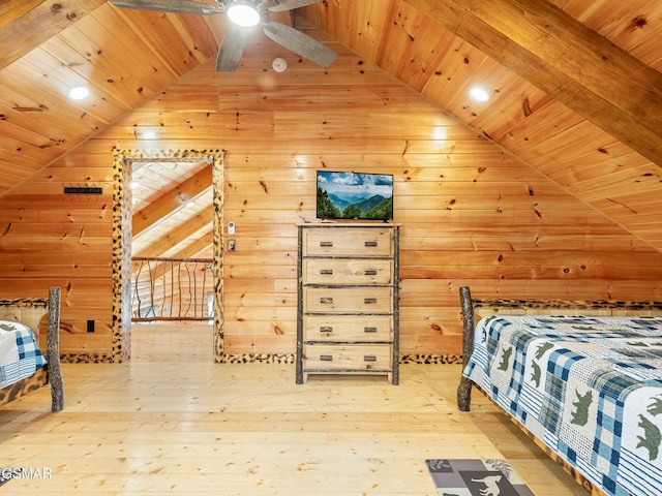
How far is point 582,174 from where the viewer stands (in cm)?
304

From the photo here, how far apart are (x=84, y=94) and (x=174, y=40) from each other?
843mm

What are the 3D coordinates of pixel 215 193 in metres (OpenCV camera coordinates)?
(-1.10, -0.52, 3.54)

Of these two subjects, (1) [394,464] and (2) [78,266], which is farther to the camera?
(2) [78,266]

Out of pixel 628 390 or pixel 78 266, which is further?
pixel 78 266

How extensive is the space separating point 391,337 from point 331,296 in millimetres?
578

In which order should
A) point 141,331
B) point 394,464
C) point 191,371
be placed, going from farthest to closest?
point 141,331
point 191,371
point 394,464

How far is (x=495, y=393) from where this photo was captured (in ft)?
6.55

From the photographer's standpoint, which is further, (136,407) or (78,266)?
(78,266)

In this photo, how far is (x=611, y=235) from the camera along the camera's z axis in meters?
3.46

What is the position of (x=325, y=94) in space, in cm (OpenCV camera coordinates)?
(-5, -147, 355)

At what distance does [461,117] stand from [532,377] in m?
2.55

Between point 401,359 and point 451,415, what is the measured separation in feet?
3.64

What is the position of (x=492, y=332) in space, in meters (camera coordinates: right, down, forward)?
(0.92, 0.48, 2.12)

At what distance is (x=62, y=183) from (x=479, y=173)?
3.94m

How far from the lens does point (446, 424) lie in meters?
2.30

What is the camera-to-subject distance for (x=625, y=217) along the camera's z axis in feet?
10.7

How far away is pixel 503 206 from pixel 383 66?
1.74 m

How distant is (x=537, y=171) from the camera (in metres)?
3.48

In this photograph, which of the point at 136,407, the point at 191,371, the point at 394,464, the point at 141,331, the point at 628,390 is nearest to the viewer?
the point at 628,390

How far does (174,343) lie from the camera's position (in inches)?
166

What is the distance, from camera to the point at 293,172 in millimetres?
3533

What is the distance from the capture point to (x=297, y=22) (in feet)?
11.9
